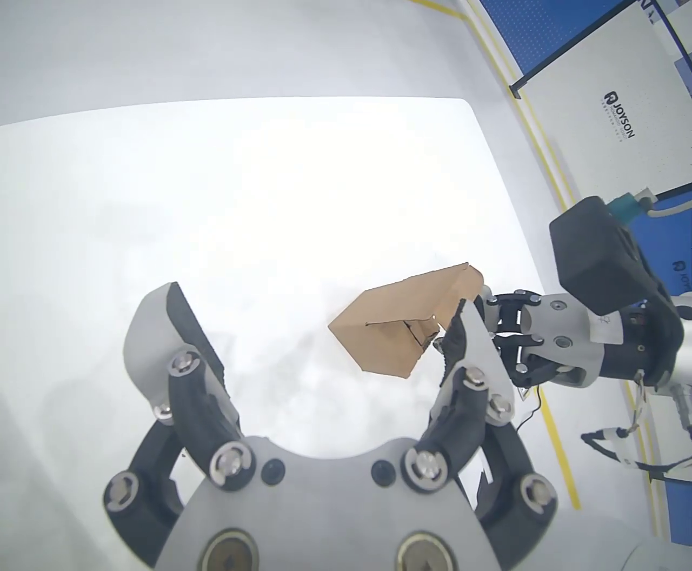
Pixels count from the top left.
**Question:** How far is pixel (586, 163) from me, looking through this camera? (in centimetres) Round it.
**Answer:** 215 centimetres.

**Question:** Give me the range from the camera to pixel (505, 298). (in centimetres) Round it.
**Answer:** 24 centimetres.

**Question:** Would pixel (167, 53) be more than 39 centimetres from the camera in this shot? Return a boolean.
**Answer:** True

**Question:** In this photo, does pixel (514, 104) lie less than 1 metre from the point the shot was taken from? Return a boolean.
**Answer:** False

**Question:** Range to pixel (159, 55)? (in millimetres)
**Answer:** 920 millimetres.

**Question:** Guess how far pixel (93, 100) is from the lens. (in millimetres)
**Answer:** 795 millimetres.

